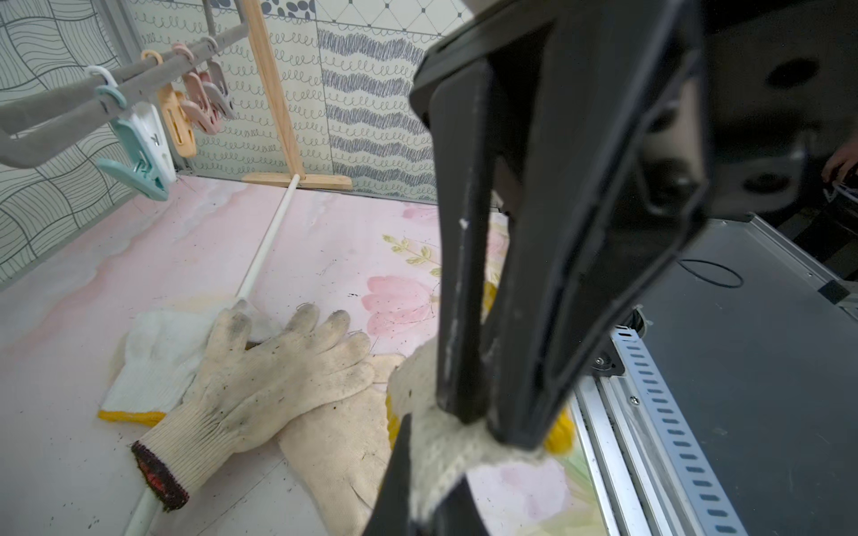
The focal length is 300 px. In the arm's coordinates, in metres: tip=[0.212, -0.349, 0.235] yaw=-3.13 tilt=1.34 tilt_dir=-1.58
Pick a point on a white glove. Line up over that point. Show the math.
White glove: at (266, 384)
Spot straight below the gripper: (423, 430)
Error right in the picture ≈ -0.148 m
Error up in the picture ≈ 0.120 m
Picture right, in the arm's axes = (cos(yaw), sin(yaw)) = (cos(-3.13), sin(-3.13)) = (-1.000, -0.012)
Picture up, in the arm's axes = (-sin(yaw), cos(yaw)) = (0.012, -1.000)
Move = error right × picture right + error up × picture up = -0.148 × (-1.000, -0.012) + 0.120 × (0.012, -1.000) = (0.149, -0.118) m
New position = tip + move = (0.212, -0.349) + (0.149, -0.118) = (0.361, -0.467) m
Length of the move = √(0.149² + (-0.118)²) = 0.190 m
Lined up before the move (within 0.02 m)? 0.190 ≥ 0.02, so no
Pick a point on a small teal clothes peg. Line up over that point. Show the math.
Small teal clothes peg: at (141, 179)
Spot straight below the gripper: (423, 430)
Error right in the picture ≈ -0.197 m
Error up in the picture ≈ 0.156 m
Picture right, in the arm's axes = (cos(yaw), sin(yaw)) = (cos(-3.13), sin(-3.13)) = (-1.000, -0.012)
Picture up, in the arm's axes = (-sin(yaw), cos(yaw)) = (0.012, -1.000)
Move = error right × picture right + error up × picture up = -0.197 × (-1.000, -0.012) + 0.156 × (0.012, -1.000) = (0.199, -0.154) m
New position = tip + move = (0.212, -0.349) + (0.199, -0.154) = (0.411, -0.503) m
Length of the move = √(0.199² + (-0.154)²) = 0.252 m
Lined up before the move (within 0.02 m)? 0.252 ≥ 0.02, so no
